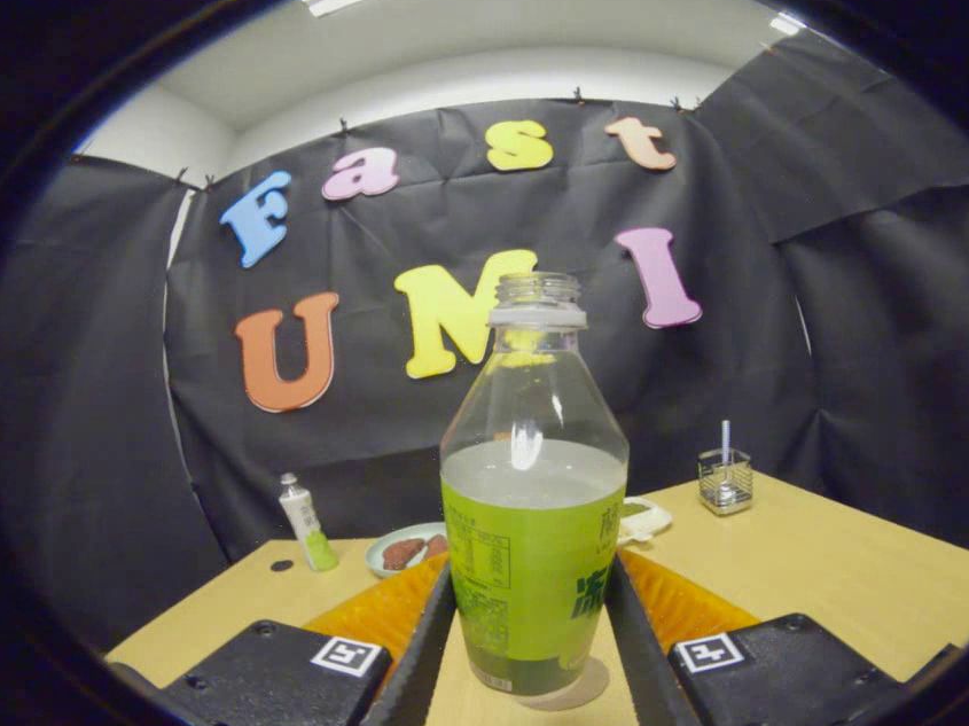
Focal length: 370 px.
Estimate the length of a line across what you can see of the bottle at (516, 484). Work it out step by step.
Physical size ≈ 5.6 cm
Endpoints: (442, 484), (625, 484)
Size in the image = 625 - 442 = 183 px
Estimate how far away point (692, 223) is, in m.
0.784
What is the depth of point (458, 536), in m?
0.109
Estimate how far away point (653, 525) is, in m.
0.533
